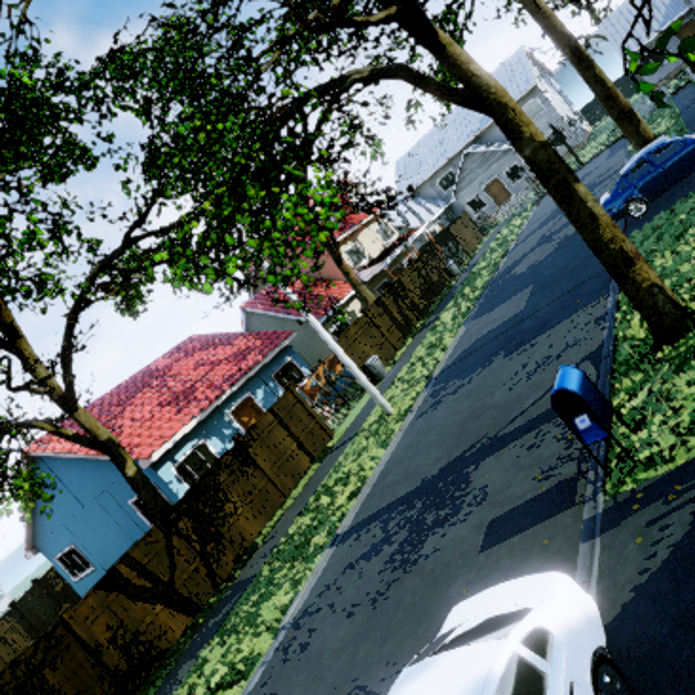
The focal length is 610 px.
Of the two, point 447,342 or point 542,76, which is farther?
point 542,76

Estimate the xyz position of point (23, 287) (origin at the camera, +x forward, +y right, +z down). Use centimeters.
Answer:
(1355, -697, -137)

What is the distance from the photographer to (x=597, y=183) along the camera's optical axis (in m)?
28.6

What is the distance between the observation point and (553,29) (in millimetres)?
22218

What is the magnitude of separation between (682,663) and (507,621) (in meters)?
1.45

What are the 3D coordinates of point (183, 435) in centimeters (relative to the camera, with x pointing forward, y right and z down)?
(2414, -622, 325)

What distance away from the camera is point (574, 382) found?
7.90 metres

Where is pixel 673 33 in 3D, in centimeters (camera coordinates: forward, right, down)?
(309, 179, -173)

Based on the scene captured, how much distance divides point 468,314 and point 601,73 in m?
10.9

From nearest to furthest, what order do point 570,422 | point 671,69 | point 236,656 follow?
point 570,422 → point 236,656 → point 671,69

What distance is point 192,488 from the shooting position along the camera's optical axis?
58.8ft

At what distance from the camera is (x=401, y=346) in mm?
28466

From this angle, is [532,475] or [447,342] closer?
[532,475]

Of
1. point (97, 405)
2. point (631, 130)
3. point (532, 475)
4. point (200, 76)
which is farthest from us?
point (97, 405)

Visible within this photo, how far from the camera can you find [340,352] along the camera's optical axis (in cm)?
1949

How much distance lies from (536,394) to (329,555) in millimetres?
5649

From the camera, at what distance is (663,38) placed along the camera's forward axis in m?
3.08

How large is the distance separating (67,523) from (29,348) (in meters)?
12.1

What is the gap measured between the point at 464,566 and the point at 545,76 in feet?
171

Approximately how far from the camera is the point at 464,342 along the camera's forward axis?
20914 millimetres

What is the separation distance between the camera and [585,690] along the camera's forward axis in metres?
4.87

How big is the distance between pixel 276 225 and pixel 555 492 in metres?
5.57

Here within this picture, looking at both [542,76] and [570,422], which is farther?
[542,76]
